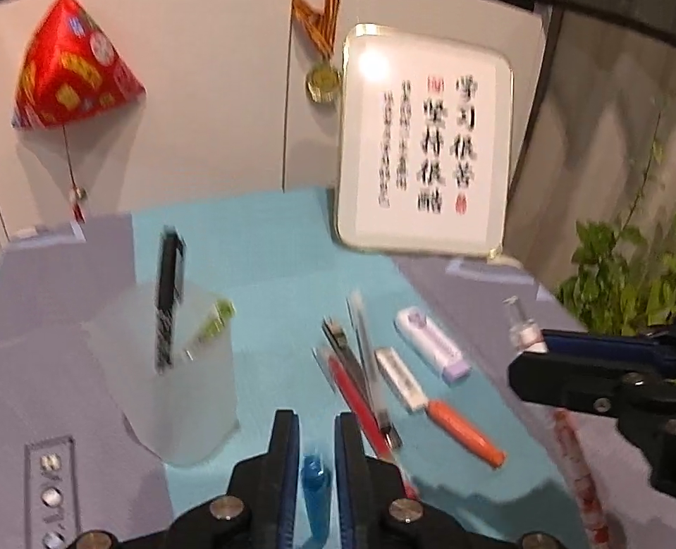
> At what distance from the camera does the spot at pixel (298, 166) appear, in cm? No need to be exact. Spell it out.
Seventy-five centimetres.
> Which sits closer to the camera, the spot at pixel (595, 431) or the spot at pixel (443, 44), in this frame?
The spot at pixel (595, 431).
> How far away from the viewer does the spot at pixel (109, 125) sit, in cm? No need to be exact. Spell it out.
Fifty-eight centimetres.
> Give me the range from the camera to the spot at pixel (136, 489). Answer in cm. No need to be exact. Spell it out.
Twenty-two centimetres.
